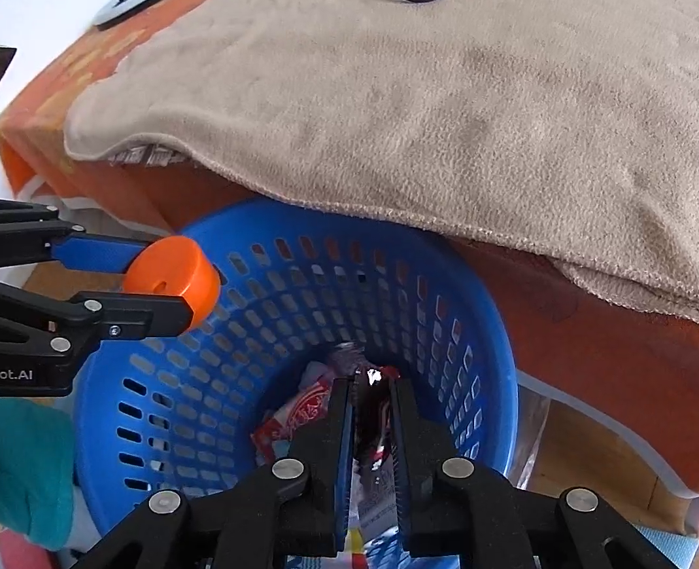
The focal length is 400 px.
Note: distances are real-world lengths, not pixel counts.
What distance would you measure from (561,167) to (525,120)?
3.2 centimetres

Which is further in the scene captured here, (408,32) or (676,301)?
(408,32)

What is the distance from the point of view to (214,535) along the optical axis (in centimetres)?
6.1

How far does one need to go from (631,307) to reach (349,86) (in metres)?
0.17

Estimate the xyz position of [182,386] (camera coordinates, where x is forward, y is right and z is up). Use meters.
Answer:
(0.290, -0.132, -0.079)

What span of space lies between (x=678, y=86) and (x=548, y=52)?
0.09 m

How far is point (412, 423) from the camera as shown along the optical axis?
9.0 cm

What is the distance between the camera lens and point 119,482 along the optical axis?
19.0cm

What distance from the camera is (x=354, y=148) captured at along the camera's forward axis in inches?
6.80

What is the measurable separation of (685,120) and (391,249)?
191 millimetres

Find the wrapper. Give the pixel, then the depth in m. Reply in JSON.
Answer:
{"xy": [373, 428], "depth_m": 0.115}

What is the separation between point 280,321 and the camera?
34.4 centimetres

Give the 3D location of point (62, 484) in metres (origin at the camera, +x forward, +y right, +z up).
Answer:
(0.293, -0.295, -0.200)

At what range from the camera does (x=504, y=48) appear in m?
0.19

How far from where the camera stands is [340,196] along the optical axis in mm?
168

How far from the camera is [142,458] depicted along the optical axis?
0.23m

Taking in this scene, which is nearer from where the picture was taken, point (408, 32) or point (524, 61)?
point (524, 61)

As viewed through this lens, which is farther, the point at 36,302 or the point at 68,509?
the point at 68,509
